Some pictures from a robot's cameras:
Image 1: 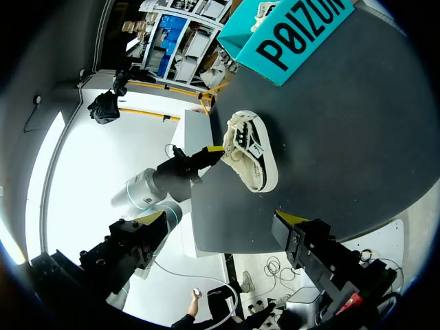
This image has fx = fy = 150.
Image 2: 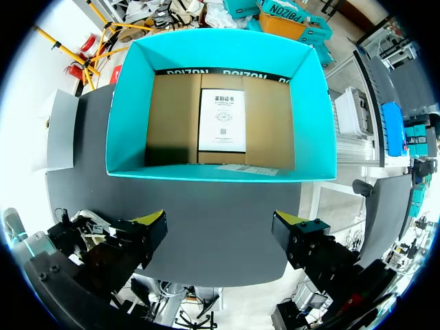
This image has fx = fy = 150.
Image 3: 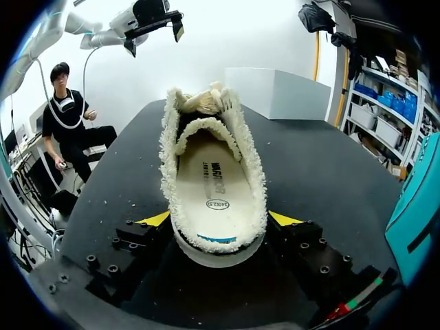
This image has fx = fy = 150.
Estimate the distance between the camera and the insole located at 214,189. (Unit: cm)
11.4 cm
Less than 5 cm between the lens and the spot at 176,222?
no
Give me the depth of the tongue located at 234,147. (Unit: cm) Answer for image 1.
36.7 cm
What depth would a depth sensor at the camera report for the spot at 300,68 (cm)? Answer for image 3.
129.0 cm
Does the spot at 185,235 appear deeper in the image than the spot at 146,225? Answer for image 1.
yes
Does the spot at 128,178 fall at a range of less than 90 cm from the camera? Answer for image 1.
no
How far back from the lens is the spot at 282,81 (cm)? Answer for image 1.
32.3 cm
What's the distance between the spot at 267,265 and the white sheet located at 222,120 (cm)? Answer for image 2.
45.1 cm
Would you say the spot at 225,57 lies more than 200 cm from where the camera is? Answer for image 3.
no
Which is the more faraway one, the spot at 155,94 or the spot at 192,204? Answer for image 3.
the spot at 155,94
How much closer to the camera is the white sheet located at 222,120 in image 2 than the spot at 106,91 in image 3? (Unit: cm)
77.0 cm
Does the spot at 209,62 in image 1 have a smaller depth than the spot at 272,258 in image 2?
no
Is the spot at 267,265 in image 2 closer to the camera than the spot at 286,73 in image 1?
no
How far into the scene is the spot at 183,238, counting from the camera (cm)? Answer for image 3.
7.7 cm
